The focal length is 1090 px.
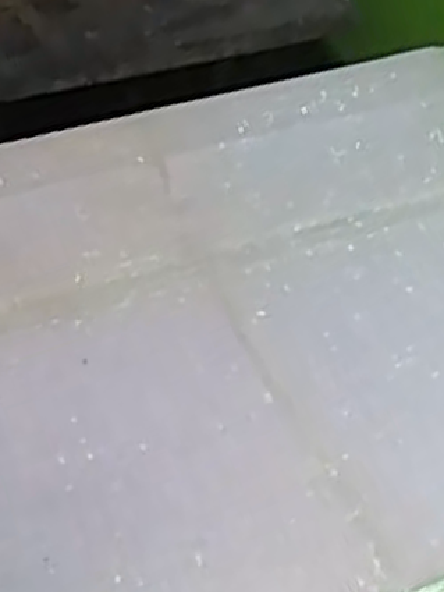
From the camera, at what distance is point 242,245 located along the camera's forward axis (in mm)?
774

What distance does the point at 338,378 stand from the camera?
27.99 inches

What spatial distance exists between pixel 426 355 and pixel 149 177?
240 millimetres

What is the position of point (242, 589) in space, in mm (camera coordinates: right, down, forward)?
(12, 162, 608)

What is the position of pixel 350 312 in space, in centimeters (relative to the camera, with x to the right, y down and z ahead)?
(8.7, 1.1, 73.9)

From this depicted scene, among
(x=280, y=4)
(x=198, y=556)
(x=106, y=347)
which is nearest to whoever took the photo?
(x=198, y=556)

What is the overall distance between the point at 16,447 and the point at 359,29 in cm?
50.9

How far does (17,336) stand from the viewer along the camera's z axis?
716 mm

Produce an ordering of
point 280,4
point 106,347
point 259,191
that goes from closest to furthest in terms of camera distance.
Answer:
point 106,347, point 259,191, point 280,4

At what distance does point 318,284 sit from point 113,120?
21.8 centimetres

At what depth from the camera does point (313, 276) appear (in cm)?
75.7

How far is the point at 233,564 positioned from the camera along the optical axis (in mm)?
617

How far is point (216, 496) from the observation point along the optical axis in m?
0.647

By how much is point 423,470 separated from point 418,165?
0.883 ft

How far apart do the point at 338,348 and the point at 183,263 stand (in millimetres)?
126

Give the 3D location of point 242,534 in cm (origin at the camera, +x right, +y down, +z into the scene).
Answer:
(1.2, 13.6, 62.9)

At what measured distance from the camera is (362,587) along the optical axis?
61.2 centimetres

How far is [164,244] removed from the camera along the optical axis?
2.527 feet

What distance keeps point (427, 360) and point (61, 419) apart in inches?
9.57

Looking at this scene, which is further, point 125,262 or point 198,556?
point 125,262

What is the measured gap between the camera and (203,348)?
0.723m

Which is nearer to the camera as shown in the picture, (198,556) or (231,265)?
(198,556)

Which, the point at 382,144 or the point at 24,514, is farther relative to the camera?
the point at 382,144
